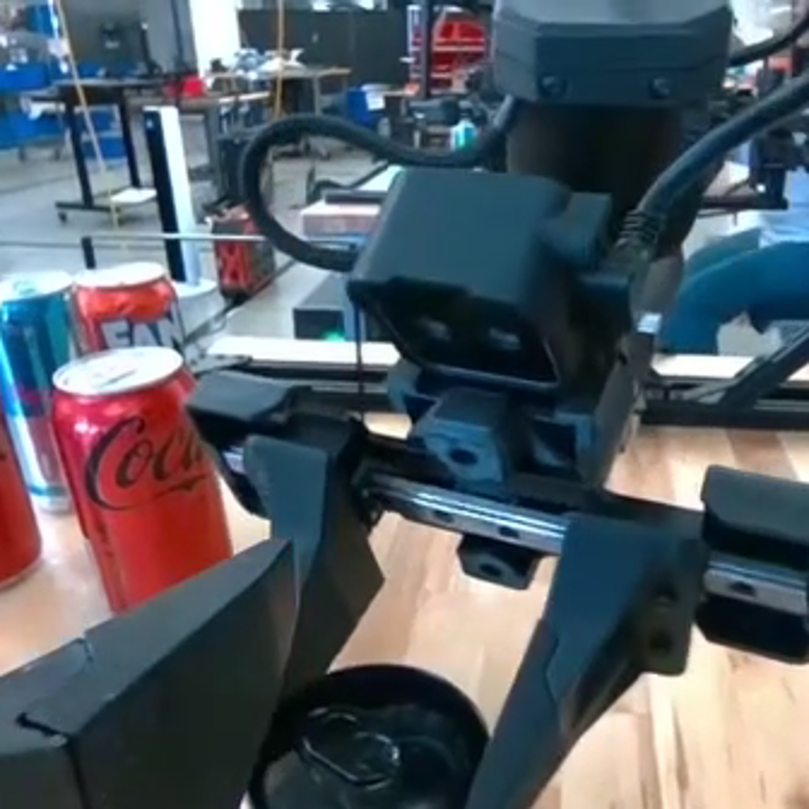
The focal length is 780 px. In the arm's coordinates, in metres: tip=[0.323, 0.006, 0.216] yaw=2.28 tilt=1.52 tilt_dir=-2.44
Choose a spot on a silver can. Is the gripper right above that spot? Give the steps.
Silver can: pixel (357, 769)
Spot straight below the gripper: below the image
Offset right in the image ≈ -0.039 m
Offset up in the image ≈ 0.036 m
Image right, in the arm's axes = (cos(yaw), sin(yaw)) = (cos(2.28), sin(2.28)) = (-0.651, 0.759)
Image up, in the arm's axes = (-sin(yaw), cos(yaw)) = (-0.759, -0.651)
Move = offset right × image right + offset up × image up = -0.039 × (-0.651, 0.759) + 0.036 × (-0.759, -0.651) = (-0.002, -0.053) m
Goal = tip + move = (0.323, 0.006) + (-0.002, -0.053) = (0.321, -0.047) m
Distance to move = √((-0.002)² + (-0.053)²) = 0.053 m
Lined up (within 0.02 m)? 0.053 ≥ 0.02, so no
